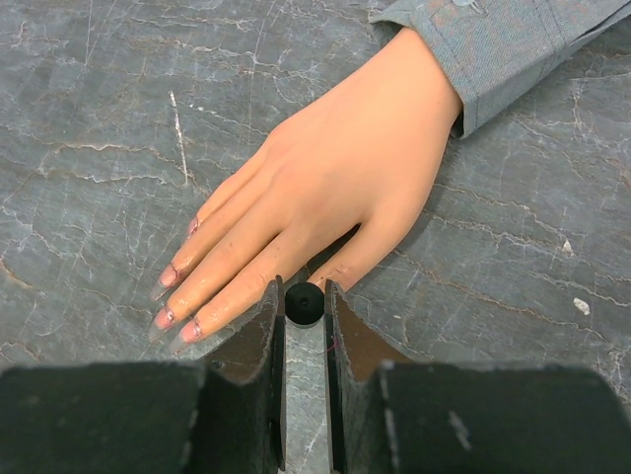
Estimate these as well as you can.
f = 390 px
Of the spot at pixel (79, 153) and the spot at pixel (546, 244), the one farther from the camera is the spot at pixel (79, 153).
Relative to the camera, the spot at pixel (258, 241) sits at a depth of 18.2 cm.
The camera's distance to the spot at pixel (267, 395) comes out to 6.4 cm.
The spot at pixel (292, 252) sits 17.6 cm from the camera.
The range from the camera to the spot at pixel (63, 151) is 25.1 cm.
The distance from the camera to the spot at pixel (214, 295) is 18.8 cm.
